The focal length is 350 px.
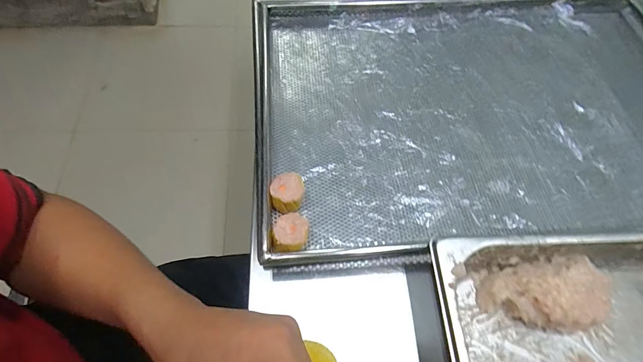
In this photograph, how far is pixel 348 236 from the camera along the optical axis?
388 millimetres

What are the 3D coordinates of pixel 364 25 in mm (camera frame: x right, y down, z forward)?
(69, -249, 562)

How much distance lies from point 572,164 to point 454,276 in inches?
10.12

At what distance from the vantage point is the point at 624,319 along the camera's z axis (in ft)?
1.284

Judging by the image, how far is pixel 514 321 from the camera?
15.06 inches

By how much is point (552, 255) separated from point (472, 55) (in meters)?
0.316

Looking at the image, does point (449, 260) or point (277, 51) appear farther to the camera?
point (277, 51)

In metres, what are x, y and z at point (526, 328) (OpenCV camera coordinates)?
(0.222, 0.160, 0.380)

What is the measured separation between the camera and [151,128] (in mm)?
1526

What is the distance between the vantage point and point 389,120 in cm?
47.5

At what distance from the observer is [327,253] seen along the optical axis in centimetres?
35.6

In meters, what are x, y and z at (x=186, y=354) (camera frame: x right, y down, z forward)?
(-0.085, 0.109, 0.220)

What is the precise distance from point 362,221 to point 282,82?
0.233 meters

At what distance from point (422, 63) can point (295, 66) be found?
0.190 meters

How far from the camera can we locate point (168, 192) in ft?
5.513

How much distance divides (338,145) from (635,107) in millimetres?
429

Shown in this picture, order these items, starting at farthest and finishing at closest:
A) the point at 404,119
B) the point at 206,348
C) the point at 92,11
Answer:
the point at 92,11, the point at 404,119, the point at 206,348

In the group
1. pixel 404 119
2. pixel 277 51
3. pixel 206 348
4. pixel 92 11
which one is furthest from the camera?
pixel 92 11

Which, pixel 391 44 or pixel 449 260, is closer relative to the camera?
pixel 449 260

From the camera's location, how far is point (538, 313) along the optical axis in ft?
1.200

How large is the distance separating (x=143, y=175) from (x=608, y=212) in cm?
167.7

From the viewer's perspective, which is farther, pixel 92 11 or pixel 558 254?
pixel 92 11

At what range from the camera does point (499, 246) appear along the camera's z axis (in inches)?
13.99
